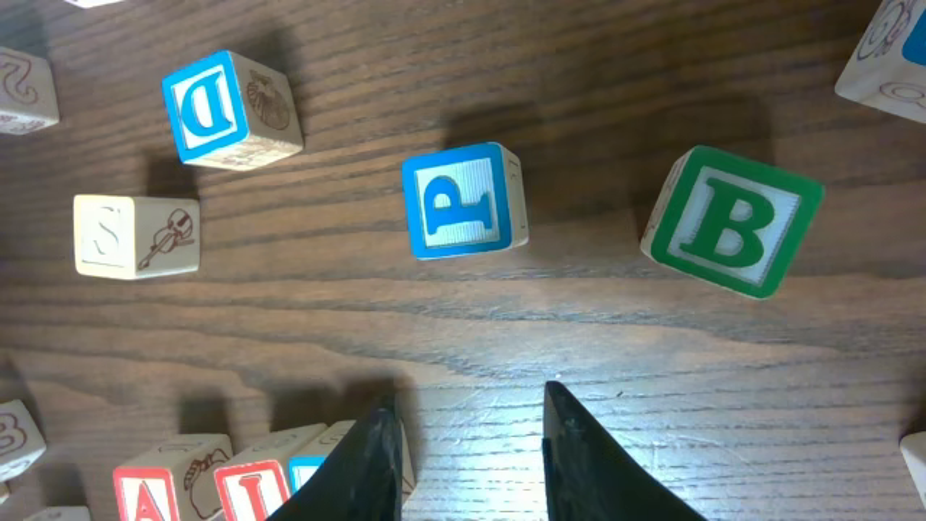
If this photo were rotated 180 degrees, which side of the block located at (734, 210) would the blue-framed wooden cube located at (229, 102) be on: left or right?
right

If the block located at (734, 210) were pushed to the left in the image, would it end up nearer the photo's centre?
yes

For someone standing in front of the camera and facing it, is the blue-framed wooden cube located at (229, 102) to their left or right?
right

